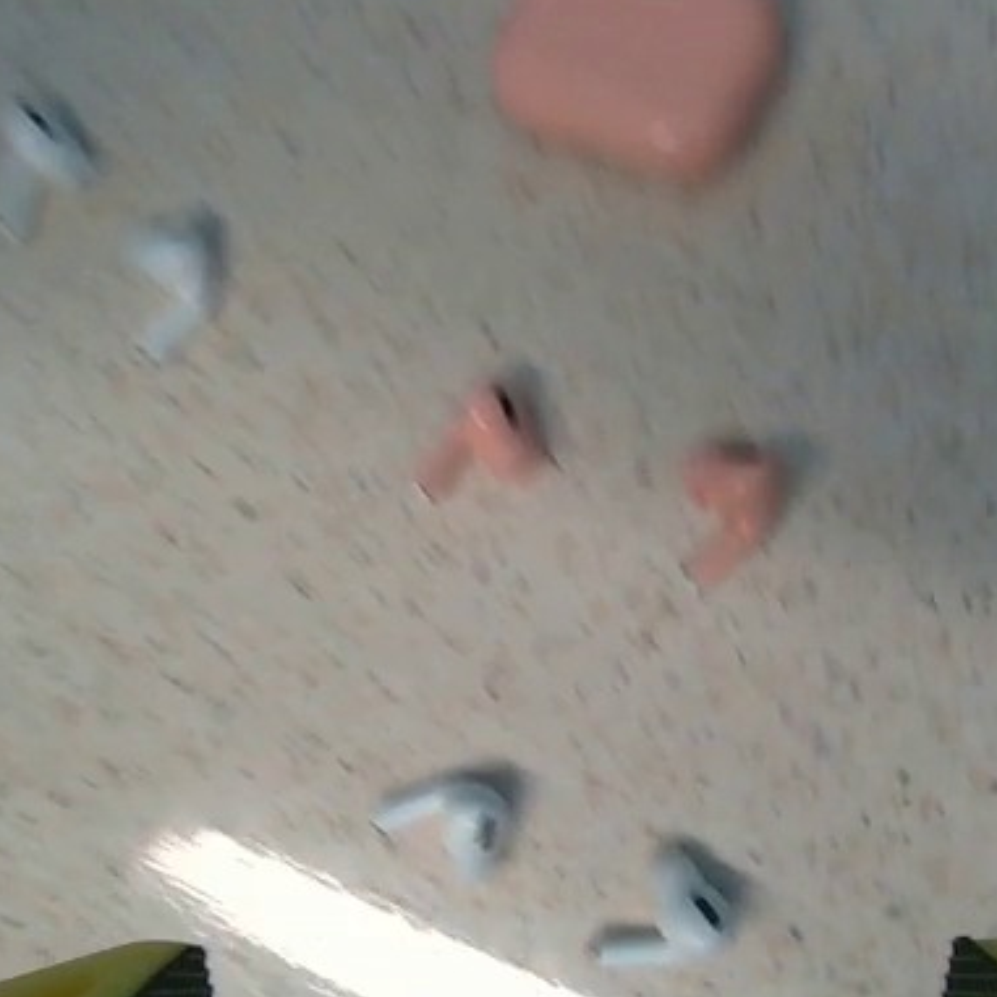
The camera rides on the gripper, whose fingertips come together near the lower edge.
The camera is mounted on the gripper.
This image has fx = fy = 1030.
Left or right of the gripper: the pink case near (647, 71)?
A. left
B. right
B
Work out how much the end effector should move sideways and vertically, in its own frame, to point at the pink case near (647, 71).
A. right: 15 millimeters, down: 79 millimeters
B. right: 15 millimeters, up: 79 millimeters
B
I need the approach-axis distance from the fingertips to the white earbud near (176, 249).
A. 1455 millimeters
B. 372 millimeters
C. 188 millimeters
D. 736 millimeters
C
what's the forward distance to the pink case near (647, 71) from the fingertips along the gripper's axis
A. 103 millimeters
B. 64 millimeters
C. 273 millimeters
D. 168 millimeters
D
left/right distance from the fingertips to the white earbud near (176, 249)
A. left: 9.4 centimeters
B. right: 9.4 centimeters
A
